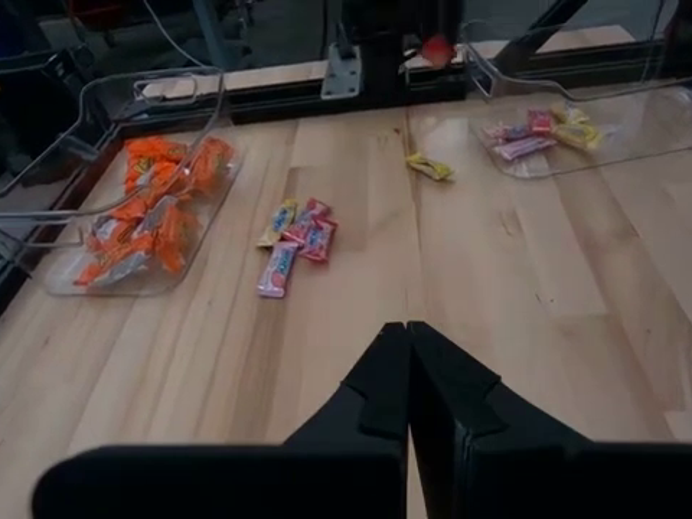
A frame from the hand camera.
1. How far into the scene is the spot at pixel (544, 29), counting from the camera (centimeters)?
53.3
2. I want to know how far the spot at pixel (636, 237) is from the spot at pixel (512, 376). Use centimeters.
18.0
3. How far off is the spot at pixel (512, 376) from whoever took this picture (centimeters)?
31.2
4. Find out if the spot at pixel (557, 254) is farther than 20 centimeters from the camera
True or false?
True
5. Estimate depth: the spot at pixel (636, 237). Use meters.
0.385
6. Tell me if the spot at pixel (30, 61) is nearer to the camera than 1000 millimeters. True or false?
False
